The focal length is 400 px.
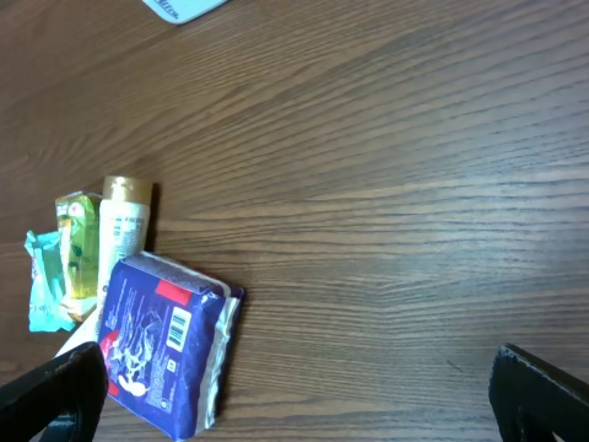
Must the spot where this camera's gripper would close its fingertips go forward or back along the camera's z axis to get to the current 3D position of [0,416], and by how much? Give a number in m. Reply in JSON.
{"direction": "back", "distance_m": 0.031}

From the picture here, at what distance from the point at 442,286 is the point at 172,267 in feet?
0.769

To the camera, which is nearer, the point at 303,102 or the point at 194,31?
the point at 303,102

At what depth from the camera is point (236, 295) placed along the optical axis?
345 mm

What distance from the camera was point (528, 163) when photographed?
262 millimetres

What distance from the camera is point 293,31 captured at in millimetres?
358

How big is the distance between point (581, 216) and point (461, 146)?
8.6 centimetres

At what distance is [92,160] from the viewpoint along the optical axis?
482mm

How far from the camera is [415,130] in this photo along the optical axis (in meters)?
0.299

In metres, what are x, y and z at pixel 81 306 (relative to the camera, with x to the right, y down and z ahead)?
(-0.219, 0.088, 0.409)

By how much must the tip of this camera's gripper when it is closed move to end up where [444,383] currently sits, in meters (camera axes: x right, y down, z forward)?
(0.105, 0.079, 0.181)

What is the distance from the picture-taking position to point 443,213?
11.24 inches

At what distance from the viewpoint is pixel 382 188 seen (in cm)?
30.8

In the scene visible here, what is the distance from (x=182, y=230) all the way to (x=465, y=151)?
271 millimetres

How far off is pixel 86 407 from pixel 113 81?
471mm

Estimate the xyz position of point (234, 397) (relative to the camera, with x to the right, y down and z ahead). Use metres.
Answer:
(-0.054, 0.159, 0.358)

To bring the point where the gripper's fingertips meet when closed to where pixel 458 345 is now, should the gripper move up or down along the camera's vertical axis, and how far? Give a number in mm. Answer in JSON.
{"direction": "down", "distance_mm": 52}

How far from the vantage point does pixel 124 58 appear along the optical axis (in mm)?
469

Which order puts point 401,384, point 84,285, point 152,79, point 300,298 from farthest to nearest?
point 152,79, point 84,285, point 300,298, point 401,384

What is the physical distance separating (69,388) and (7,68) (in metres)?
0.699

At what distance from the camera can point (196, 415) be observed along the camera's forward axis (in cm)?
33.0

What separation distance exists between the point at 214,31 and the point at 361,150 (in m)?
0.211

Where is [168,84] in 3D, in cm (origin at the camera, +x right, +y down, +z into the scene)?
(-13.6, -14.8, 42.9)

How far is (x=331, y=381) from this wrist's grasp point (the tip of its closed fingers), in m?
0.242

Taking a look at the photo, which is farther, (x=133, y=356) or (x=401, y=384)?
(x=133, y=356)

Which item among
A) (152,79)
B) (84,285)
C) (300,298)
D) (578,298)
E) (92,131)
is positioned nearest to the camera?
(578,298)
